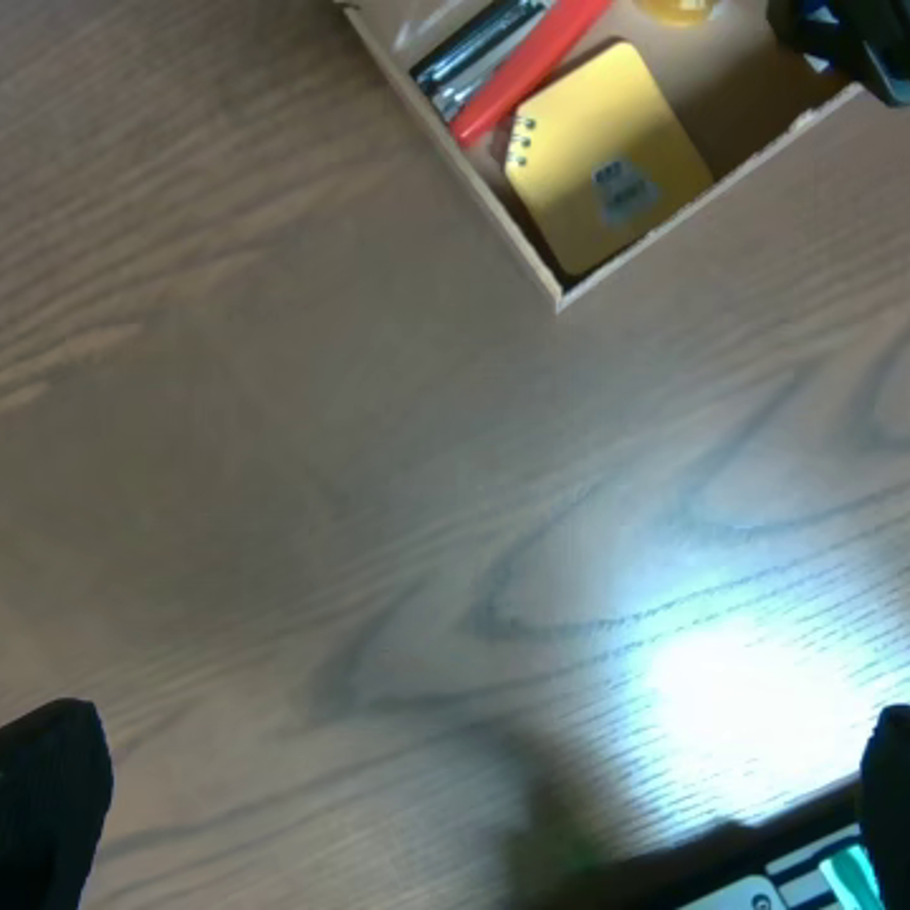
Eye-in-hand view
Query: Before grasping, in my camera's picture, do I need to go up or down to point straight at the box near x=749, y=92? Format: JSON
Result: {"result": "up"}
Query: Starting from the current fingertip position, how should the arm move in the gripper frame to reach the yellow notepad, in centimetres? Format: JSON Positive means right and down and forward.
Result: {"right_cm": 6.0, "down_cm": -2.4, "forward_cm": 32.3}
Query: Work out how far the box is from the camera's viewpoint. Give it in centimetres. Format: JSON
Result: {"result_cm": 37.7}
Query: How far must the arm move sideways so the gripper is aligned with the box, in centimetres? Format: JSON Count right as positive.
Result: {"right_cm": 12.6}
